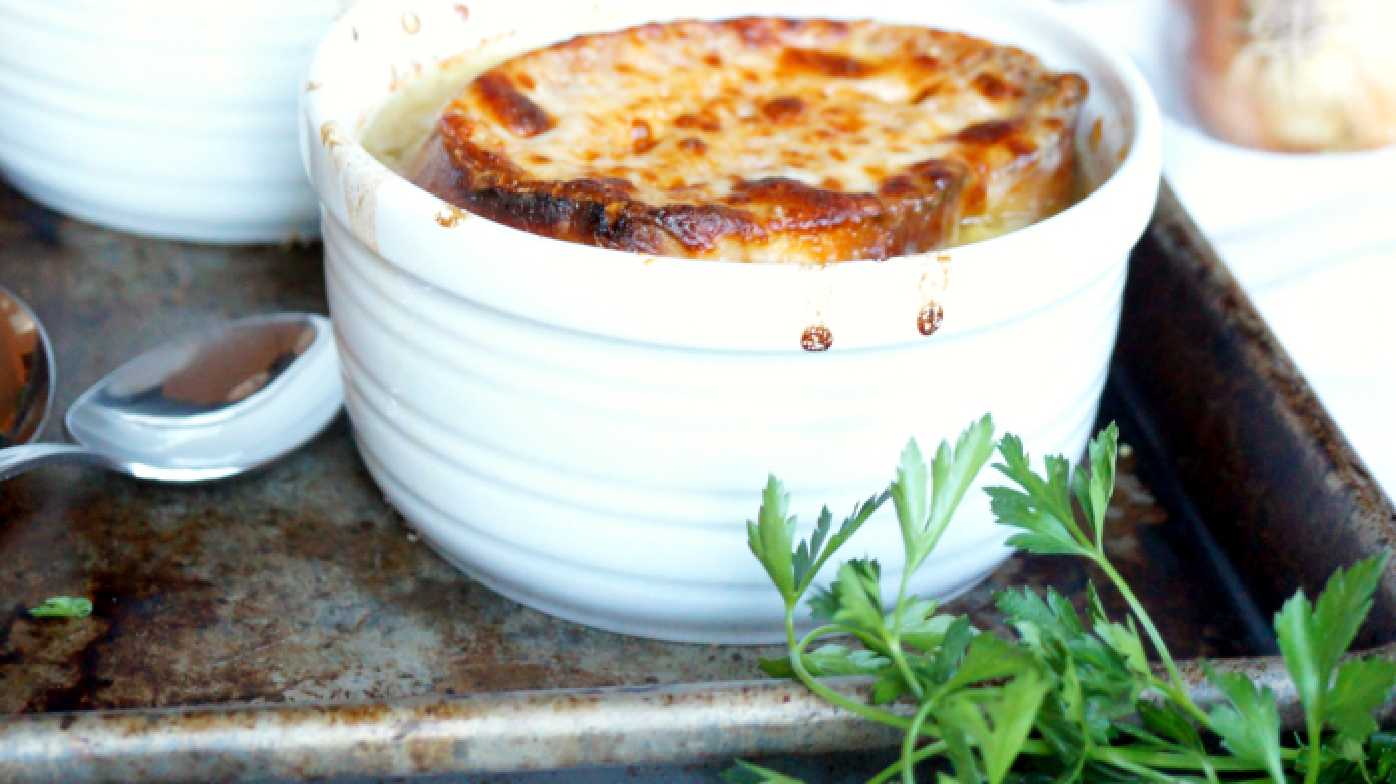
If you measured from the camera, would the spoon bowl at (213, 400) or the white ramekin at (678, 351) be closer?

the white ramekin

Please tell me the depth of the melted cheese crust at (761, 141) as seen from the camera. In mm, please.

504 millimeters

how long is the melted cheese crust at (761, 141)
In mm, please.

100 millimeters

